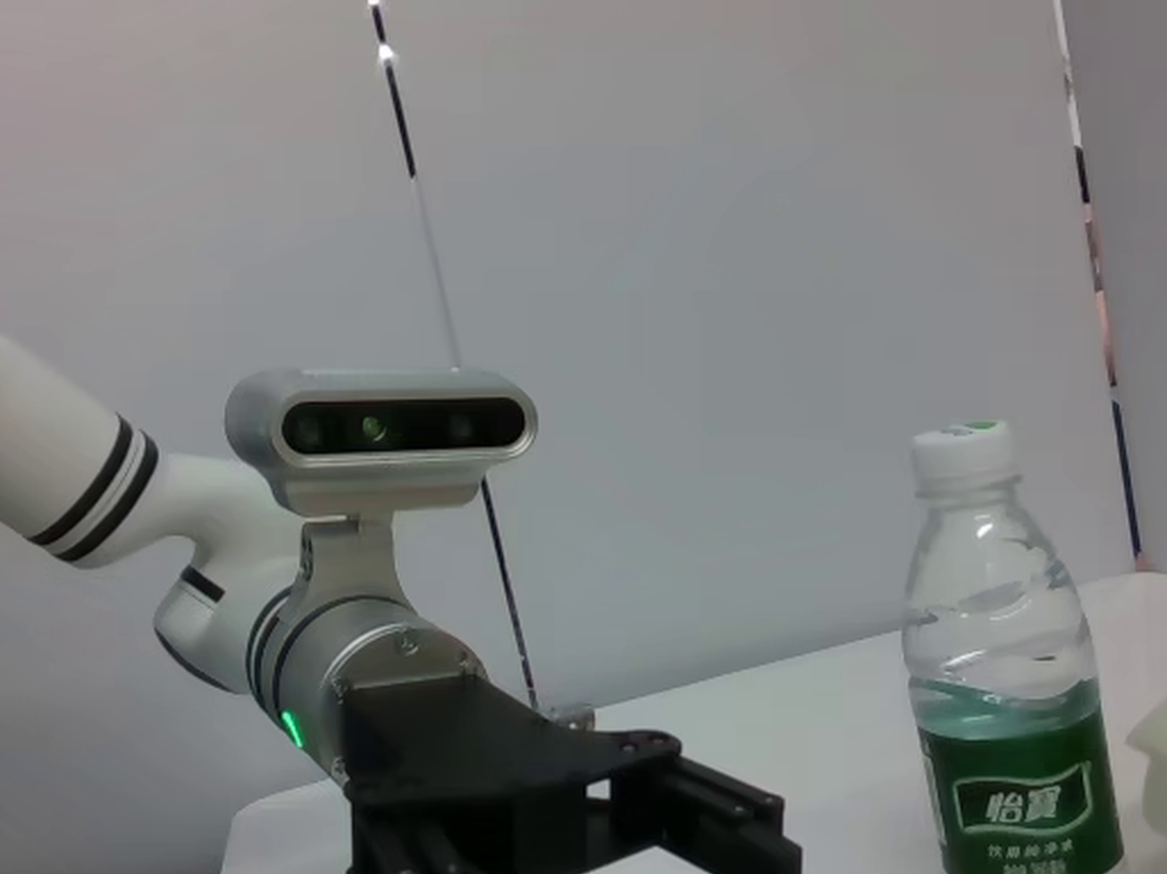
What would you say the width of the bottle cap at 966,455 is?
Probably around 2.2 cm.

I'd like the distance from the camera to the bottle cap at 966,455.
The camera is 43.7 cm from the bottle cap at 966,455.

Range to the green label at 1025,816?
Depth: 44.5 cm.

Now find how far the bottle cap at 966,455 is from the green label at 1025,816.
About 11.8 cm.

